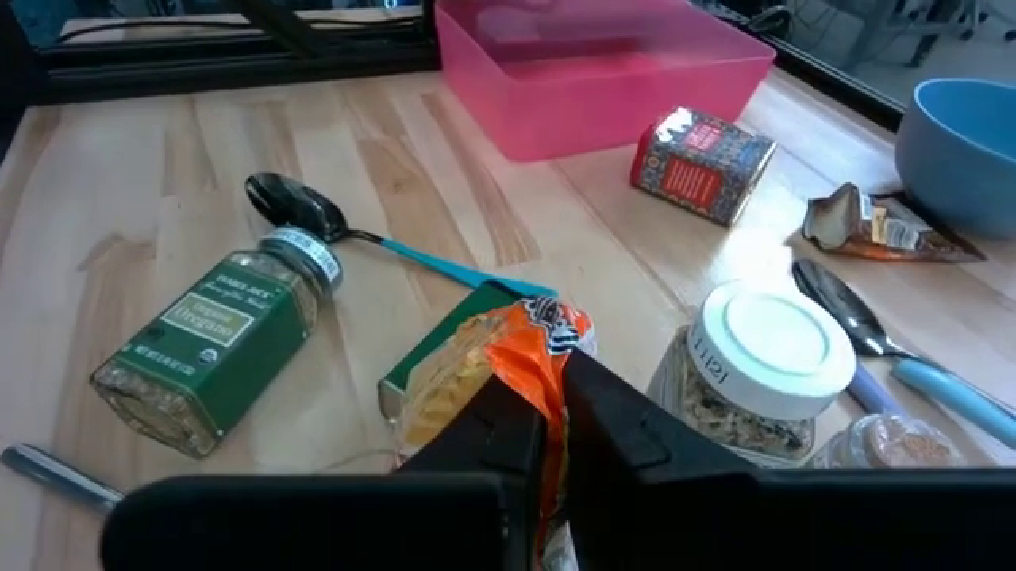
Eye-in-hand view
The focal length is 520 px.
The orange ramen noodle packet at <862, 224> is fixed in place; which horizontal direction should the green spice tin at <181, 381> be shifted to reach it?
Right

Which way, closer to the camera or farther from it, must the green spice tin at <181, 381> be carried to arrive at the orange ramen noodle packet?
Farther

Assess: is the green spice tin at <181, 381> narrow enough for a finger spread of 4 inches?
Yes

